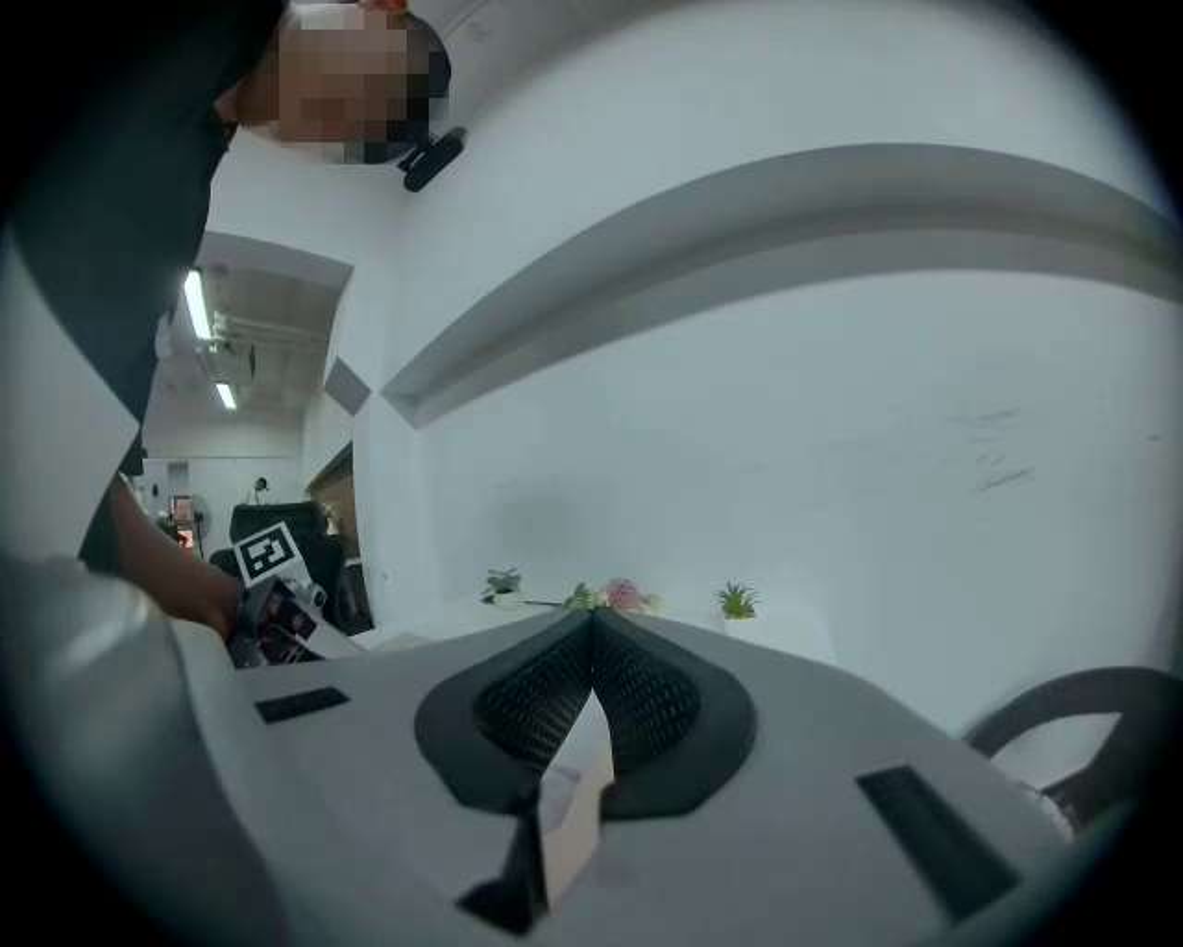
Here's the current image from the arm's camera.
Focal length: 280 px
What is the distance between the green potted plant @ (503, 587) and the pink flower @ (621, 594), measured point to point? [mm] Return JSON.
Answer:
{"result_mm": 298}
